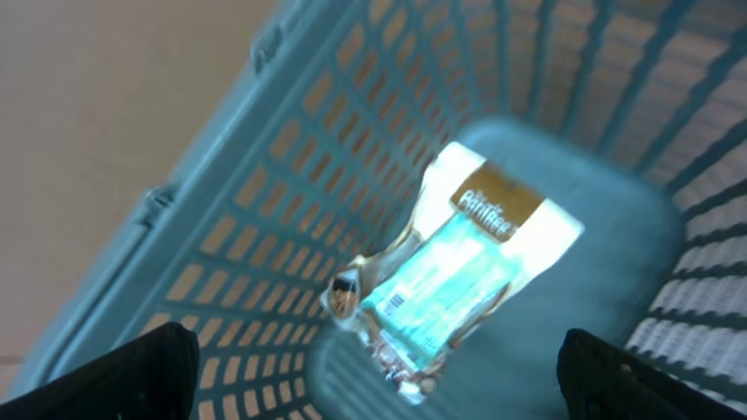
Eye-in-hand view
**Question:** What move, in cm along the camera axes (x right, y down, z forward), would bring the gripper's fingertips exactly to the barcode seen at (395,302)?
**Answer:** (1.9, 4.8, 24.1)

**Question:** What are the camera-frame x, y, z coordinates of the green packet, in cm? The axes are x right, y down, z forward.
**Answer:** (5.8, 6.7, 33.1)

